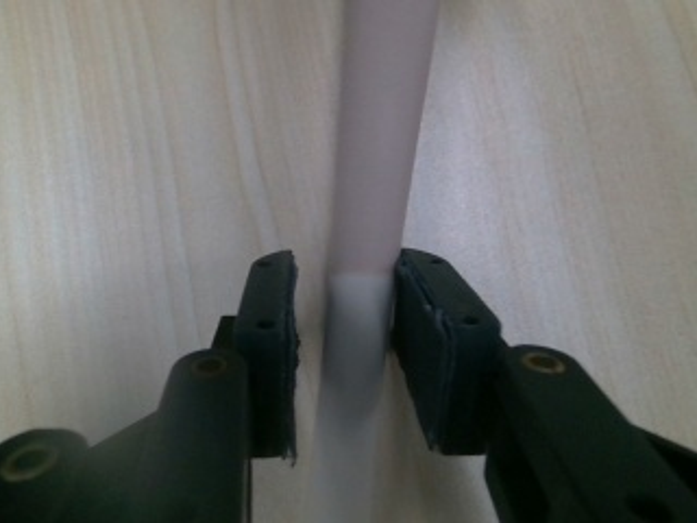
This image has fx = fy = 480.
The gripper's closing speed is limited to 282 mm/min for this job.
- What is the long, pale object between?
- The two dark gripper fingers
- How far does the camera sit from the spot at column 264, row 35?
- 125 mm.
- What's the distance between the light wooden desk at pixel column 114, row 164 and the spot at column 332, row 415?
- 86 mm.
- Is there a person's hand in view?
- No, none is visible.
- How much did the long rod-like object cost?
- The photo can't show what it cost.
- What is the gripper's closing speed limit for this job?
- 282 mm/min
